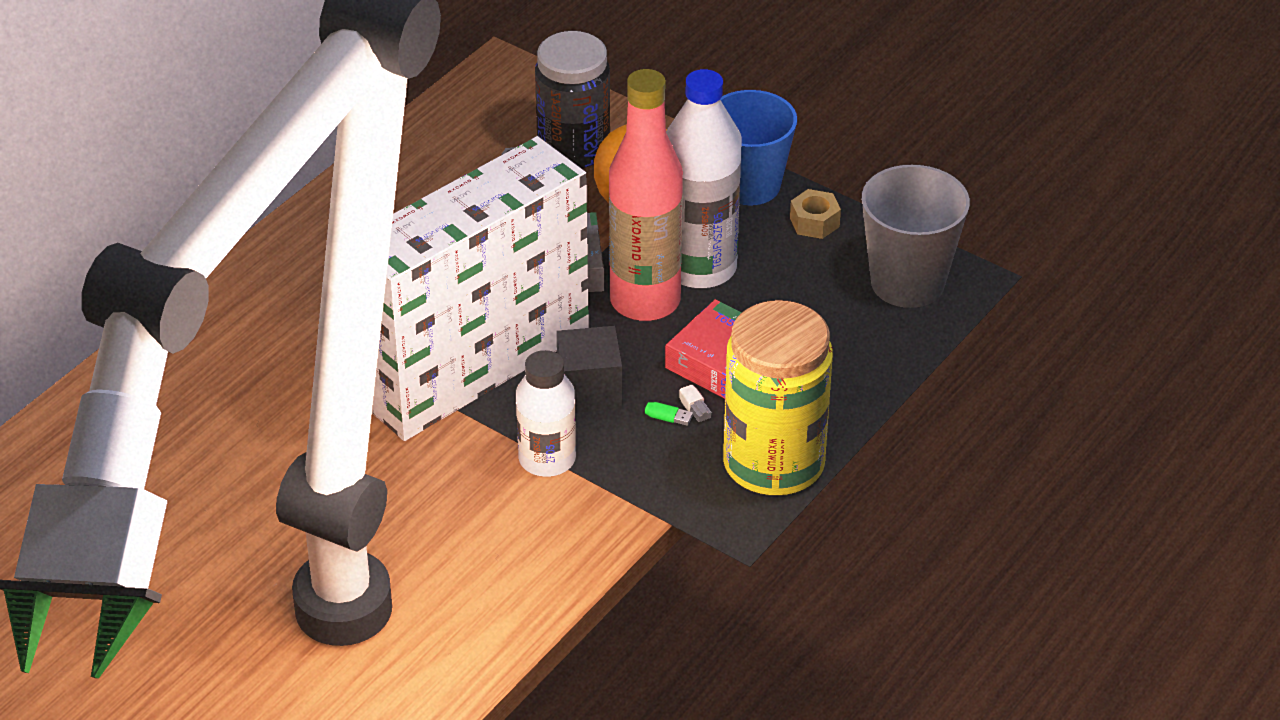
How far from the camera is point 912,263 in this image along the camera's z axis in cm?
225.4

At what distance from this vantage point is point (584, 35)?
2388 millimetres

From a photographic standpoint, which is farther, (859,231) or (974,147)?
(974,147)

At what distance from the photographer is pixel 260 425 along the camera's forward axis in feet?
7.210

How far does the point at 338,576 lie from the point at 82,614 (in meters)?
0.210

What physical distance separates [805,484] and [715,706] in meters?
0.819

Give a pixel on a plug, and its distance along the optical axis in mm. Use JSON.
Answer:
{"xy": [694, 403], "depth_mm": 2200}

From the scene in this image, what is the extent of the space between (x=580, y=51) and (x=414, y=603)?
562 millimetres

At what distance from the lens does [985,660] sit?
116.27 inches

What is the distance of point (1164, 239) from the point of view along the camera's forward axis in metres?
3.453

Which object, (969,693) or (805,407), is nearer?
(805,407)

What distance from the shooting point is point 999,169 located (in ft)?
11.655

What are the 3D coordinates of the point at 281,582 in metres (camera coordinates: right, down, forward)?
(-0.274, 0.170, 2.076)

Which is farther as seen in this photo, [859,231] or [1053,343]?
[1053,343]

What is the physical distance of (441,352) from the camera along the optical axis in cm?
215.3

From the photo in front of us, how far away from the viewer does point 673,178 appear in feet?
7.207

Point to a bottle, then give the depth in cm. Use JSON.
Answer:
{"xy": [707, 182], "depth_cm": 223.5}

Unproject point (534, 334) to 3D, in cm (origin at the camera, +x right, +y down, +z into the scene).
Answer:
(-8.6, -2.1, 222.5)

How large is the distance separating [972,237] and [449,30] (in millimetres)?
811
